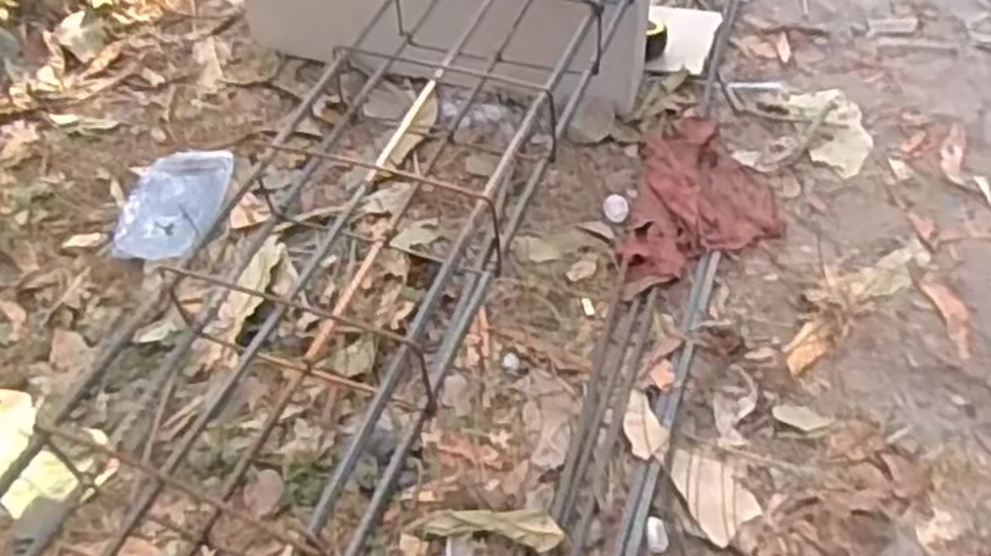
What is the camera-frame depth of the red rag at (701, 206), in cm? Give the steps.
Edges: (618, 257), (773, 191)
Real span parallel to the image plane: about 21.0 cm
Span in the image = sqrt((773 - 618)^2 + (257 - 191)^2) = 168 px
Focal length: about 900 px
Distance from the camera = focal length * real span / span in the image = 900 * 21.0 / 168 = 112.5 cm
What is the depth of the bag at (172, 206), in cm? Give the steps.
Edges: (113, 255), (232, 155)
Real span parallel to the image plane: about 20.9 cm
Span in the image = sqrt((232 - 113)^2 + (255 - 155)^2) = 155 px
Distance from the camera = focal length * real span / span in the image = 900 * 20.9 / 155 = 121.4 cm
